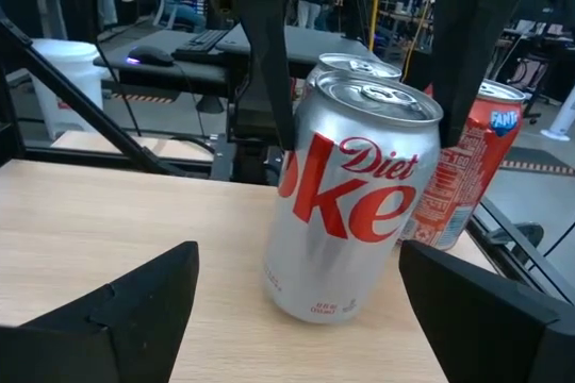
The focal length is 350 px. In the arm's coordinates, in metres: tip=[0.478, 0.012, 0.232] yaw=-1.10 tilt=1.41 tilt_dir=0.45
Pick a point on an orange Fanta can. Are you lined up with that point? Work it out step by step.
Orange Fanta can: pixel (465, 160)
Where the gripper would land if lowered vertically: below the picture
Gap right in the picture: about 0.112 m
Gap up in the picture: about 0.109 m
Picture right, in the arm's axes = (cos(yaw), sin(yaw)) = (cos(-1.10), sin(-1.10)) = (0.454, -0.891)
Picture up, in the arm's axes = (-sin(yaw), cos(yaw)) = (0.891, 0.454)
Move = gap right * picture right + gap up * picture up = 0.112 * (0.454, -0.891) + 0.109 * (0.891, 0.454) = (0.148, -0.050) m
Goal = tip + move = (0.478, 0.012) + (0.148, -0.050) = (0.626, -0.038) m
Distance to move = sqrt(0.148^2 + (-0.050)^2) = 0.156 m
Lined up (within 0.02 m)? 0.156 >= 0.02, so no
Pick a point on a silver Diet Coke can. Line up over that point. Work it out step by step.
Silver Diet Coke can: pixel (347, 202)
Where the gripper would land if lowered vertically: below the picture
Gap right in the picture: about 0.022 m
Gap up in the picture: about 0.037 m
Picture right, in the arm's axes = (cos(yaw), sin(yaw)) = (cos(-1.10), sin(-1.10)) = (0.454, -0.891)
Picture up, in the arm's axes = (-sin(yaw), cos(yaw)) = (0.891, 0.454)
Move = gap right * picture right + gap up * picture up = 0.022 * (0.454, -0.891) + 0.037 * (0.891, 0.454) = (0.043, -0.003) m
Goal = tip + move = (0.478, 0.012) + (0.043, -0.003) = (0.521, 0.009) m
Distance to move = sqrt(0.043^2 + (-0.003)^2) = 0.043 m
Lined up to begin with (within 0.02 m)? 0.043 >= 0.02, so no
